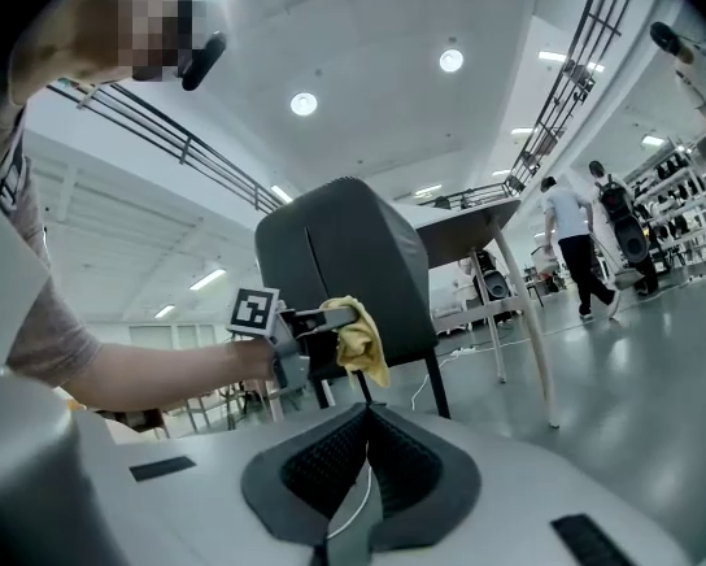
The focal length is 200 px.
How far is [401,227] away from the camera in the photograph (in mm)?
429

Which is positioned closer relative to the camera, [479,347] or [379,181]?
[479,347]

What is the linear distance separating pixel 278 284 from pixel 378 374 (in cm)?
31.0

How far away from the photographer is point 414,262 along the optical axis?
41.6cm

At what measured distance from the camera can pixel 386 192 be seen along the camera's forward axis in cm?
827.6

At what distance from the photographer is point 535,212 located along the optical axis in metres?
4.33

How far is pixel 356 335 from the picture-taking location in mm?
307

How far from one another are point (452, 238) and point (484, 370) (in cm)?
100.6

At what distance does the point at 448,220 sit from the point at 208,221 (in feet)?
10.04

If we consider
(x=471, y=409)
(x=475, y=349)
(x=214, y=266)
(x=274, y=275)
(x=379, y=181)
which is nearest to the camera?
(x=274, y=275)

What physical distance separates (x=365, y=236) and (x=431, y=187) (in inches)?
382.82

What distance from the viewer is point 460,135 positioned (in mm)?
5503

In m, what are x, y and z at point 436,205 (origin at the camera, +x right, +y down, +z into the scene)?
(2.640, -2.537, 5.844)

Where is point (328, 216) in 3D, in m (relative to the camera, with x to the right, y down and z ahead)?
(-0.053, -0.147, 0.426)

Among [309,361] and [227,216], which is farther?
[227,216]

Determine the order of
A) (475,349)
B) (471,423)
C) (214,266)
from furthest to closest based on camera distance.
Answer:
(214,266)
(475,349)
(471,423)

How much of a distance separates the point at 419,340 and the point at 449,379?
3.489 ft

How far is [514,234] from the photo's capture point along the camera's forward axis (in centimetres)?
555.7

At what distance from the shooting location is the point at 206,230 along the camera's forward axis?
9.361ft

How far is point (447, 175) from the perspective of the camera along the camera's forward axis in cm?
760.3

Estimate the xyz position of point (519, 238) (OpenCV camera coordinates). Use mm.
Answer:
(5818, -1742, 5552)

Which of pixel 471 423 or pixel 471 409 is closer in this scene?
pixel 471 423

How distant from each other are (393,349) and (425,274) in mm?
184
